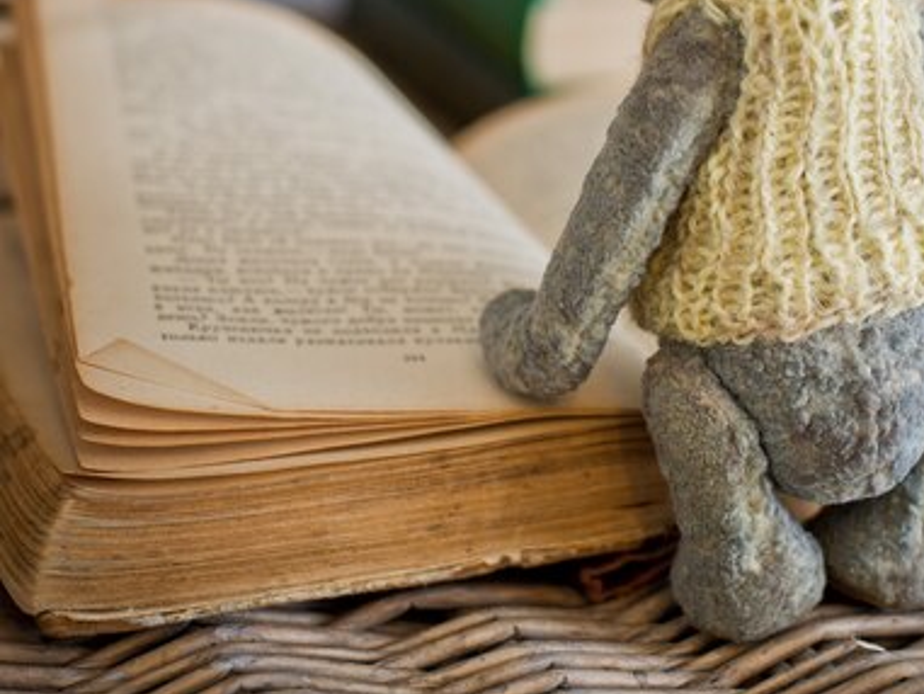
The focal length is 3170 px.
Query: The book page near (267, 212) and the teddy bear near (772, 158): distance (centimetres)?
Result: 14.8 centimetres
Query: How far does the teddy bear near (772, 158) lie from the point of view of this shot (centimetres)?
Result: 69.3 centimetres
